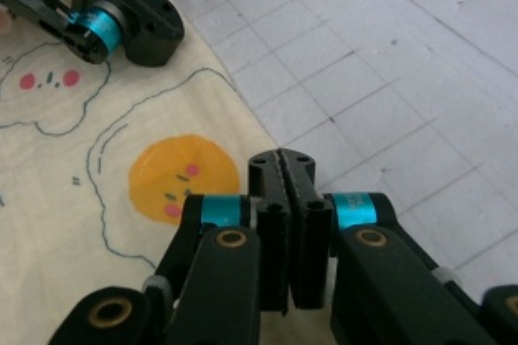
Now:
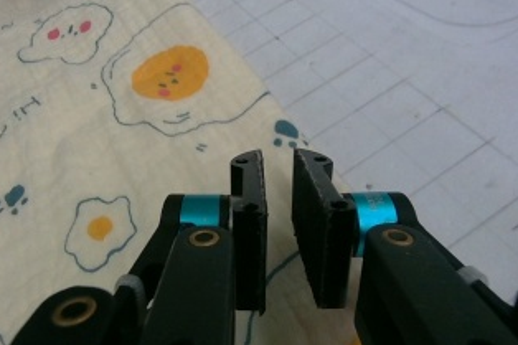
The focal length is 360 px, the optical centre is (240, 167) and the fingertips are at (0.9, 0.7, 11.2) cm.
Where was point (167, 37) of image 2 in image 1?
[181, 115]
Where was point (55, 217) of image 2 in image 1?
out of view
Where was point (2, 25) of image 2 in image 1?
out of view
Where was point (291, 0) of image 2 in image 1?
[350, 56]
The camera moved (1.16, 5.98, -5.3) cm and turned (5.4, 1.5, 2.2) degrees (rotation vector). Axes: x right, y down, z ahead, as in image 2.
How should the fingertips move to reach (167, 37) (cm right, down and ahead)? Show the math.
Match in image 1: (181, 115)
Lens distortion: small
Corrected for the turn = (181, 115) rotated by (-5.4, -1.5, -2.2) degrees = (171, 152)
Parallax in y = 152 - 37 = 115 px
Pixels from centre = 152 - 167 = -15 px
Depth = (focal length * move down - pixels from centre * move ahead) / parallax = (360 * 5.98 - (-15) * (-5.3)) / 115 = (2152.8 - 79.5) / 115 = 2073.3 / 115 = 18.0 cm
Right of the camera = (x - centre x) * depth / focal length = (167 - 240) * 18.0 / 360 = -3.6 cm
Down from the camera = (y - centre y) * depth / focal length = (37 - 167) * 18.0 / 360 = -6.5 cm
Offset = (right, down, depth) - fingertips = (-3.6, -6.5, 18.0) - (0.9, 0.7, 11.2) = (-4.5, -7.2, 6.8) cm
Would closing now pinch that exact spot? no
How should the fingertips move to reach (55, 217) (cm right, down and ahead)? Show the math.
Match in image 1: out of view, so can't triangulate
Depth ~ 14.6 cm
Right of the camera = (x - centre x) * depth / focal length = (55 - 240) * 14.6 / 360 = -7.5 cm
Down from the camera = (y - centre y) * depth / focal length = (217 - 167) * 14.6 / 360 = 2.0 cm
Offset = (right, down, depth) - fingertips = (-7.5, 2.0, 14.6) - (0.9, 0.7, 11.2) = (-8.4, 1.3, 3.4) cm
Would closing now pinch that exact spot? no
